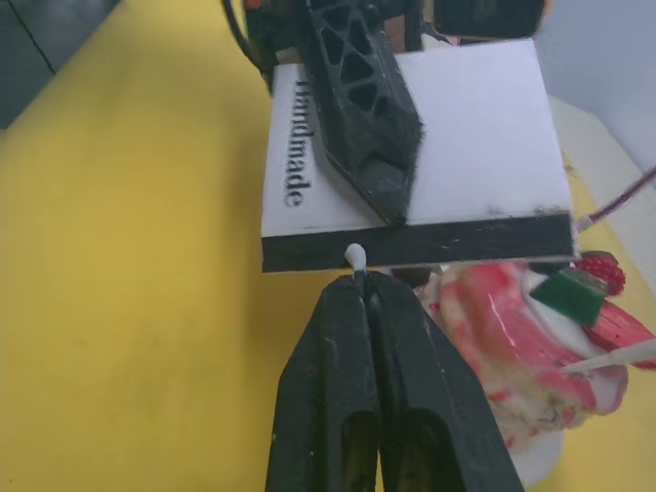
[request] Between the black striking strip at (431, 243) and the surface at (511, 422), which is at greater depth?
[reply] The surface at (511, 422)
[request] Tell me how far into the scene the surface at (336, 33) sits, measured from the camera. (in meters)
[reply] 0.114 m
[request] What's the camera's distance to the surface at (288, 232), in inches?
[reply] 4.2 in
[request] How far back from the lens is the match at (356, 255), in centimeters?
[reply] 10.0 cm
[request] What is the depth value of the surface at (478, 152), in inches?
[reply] 4.1 in
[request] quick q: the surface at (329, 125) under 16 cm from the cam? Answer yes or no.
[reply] Yes
